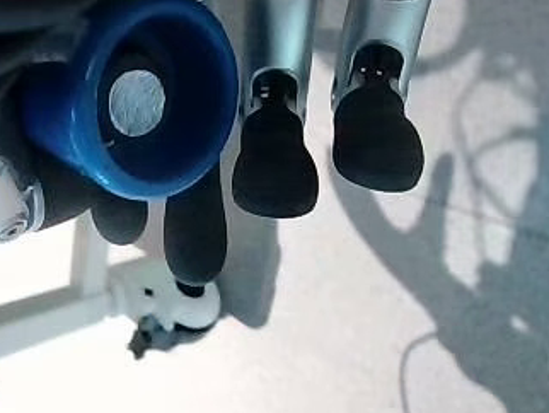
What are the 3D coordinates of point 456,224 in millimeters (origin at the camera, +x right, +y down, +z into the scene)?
(160, 16, 505)

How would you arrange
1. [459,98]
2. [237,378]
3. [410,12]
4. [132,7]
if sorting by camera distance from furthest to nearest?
[237,378], [459,98], [410,12], [132,7]

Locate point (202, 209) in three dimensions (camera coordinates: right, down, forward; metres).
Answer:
(-0.017, 0.001, 0.123)

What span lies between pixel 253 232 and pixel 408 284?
169mm

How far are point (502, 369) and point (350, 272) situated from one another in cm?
15.4

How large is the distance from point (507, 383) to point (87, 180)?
501 millimetres

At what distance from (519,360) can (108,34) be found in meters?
0.512

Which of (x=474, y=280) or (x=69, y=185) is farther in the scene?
(x=474, y=280)

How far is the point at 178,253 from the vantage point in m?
0.122

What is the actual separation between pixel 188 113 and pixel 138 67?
0.013m

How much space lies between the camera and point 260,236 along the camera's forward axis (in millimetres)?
591

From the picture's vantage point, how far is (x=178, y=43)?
0.088 metres

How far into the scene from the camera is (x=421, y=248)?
1.707 ft

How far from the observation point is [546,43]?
1.510 feet

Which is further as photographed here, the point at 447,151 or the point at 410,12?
the point at 447,151

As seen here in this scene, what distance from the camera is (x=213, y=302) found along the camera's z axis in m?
0.603

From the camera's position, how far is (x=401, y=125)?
0.128 metres

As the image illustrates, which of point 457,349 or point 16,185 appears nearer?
point 16,185

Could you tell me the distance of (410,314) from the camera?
0.531 metres

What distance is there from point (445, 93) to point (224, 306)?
0.327 m

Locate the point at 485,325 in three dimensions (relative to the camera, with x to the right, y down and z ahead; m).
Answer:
(0.184, 0.106, 0.505)

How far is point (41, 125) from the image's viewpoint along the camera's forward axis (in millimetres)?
70

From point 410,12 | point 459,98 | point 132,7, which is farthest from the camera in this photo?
point 459,98
